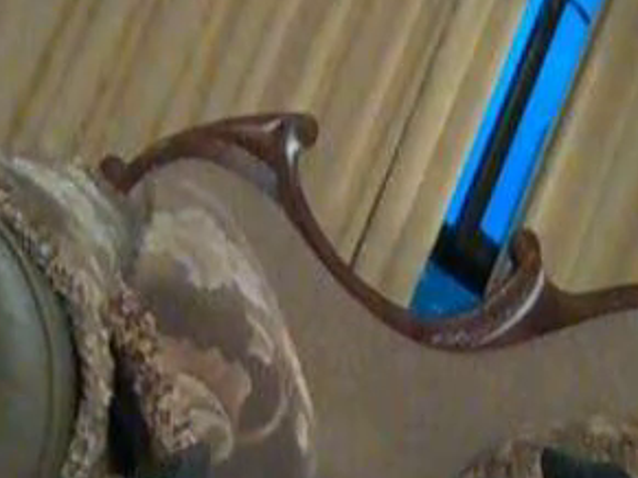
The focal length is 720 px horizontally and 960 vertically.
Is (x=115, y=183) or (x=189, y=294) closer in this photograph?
(x=189, y=294)

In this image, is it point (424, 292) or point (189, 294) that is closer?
point (189, 294)

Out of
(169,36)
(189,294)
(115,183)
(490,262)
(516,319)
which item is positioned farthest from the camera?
(490,262)

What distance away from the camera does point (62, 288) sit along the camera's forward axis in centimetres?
66.7

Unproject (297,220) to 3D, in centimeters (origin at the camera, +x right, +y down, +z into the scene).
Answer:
(-4.6, -3.2, 157.0)

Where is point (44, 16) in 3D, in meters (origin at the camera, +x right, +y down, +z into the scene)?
(-0.745, -0.456, 1.961)

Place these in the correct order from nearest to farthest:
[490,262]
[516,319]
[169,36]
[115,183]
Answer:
[115,183] → [516,319] → [169,36] → [490,262]

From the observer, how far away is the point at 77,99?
196.0cm

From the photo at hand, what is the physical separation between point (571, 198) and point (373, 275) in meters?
0.69

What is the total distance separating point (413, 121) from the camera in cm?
214.0

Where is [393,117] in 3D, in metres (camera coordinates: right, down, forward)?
(0.226, -0.275, 2.132)

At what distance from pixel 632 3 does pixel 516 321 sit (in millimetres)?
1094

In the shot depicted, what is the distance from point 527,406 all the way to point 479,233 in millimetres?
799

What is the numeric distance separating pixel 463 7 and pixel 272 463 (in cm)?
163.4

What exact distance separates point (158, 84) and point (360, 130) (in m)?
0.59

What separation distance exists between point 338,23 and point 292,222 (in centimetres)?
71.4

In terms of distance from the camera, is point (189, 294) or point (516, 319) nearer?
point (189, 294)

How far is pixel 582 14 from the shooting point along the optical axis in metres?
2.38

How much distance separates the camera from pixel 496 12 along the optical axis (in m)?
2.17

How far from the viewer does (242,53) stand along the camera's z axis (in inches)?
81.12

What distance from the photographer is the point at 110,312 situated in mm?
711

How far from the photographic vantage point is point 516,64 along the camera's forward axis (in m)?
2.39

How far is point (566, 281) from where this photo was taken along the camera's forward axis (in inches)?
88.56
